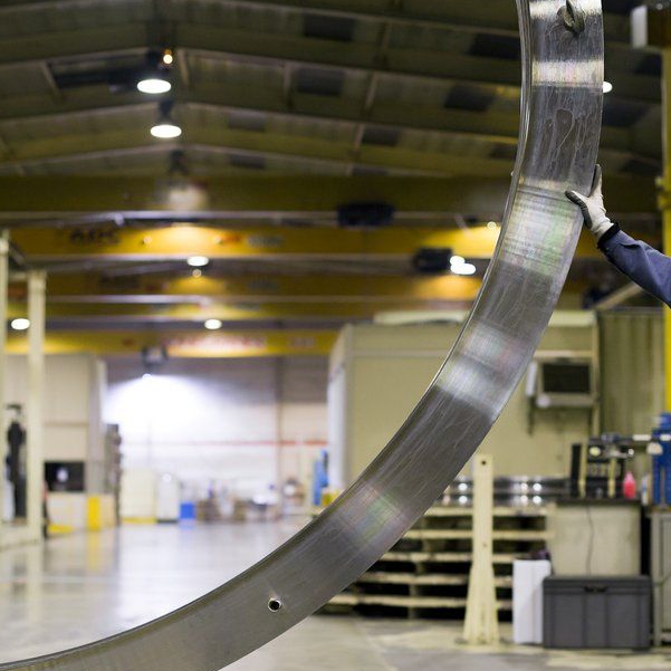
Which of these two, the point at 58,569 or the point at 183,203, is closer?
the point at 58,569

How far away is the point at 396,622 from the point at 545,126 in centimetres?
720

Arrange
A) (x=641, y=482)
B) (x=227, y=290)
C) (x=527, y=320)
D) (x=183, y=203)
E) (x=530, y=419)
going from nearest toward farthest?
(x=527, y=320) < (x=641, y=482) < (x=530, y=419) < (x=183, y=203) < (x=227, y=290)

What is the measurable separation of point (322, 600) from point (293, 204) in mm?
17197

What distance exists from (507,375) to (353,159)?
18.8 metres

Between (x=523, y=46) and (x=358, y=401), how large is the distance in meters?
12.1

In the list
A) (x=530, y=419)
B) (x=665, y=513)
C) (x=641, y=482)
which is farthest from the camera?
(x=530, y=419)

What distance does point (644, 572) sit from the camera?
370 inches

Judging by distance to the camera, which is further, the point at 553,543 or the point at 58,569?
the point at 58,569

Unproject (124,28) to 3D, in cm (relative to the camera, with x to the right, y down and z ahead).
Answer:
(-244, -355, 1820)

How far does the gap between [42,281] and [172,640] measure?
21085 mm

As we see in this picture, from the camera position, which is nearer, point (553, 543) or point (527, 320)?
point (527, 320)

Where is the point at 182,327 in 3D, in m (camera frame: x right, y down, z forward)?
(-3.52, -0.18, 36.65)

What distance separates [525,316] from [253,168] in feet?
69.4

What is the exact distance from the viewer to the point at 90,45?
18.1m

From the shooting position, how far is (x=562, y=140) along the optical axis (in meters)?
3.88

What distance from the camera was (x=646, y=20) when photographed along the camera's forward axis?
13.4 meters

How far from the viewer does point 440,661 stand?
8.23 meters

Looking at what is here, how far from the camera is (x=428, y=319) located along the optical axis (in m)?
16.5

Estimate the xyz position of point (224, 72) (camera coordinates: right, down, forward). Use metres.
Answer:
(-1.41, -3.37, 20.19)

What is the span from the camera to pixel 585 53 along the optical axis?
385cm

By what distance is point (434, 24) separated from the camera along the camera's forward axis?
16312 mm

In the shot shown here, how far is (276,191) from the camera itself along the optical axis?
68.5ft
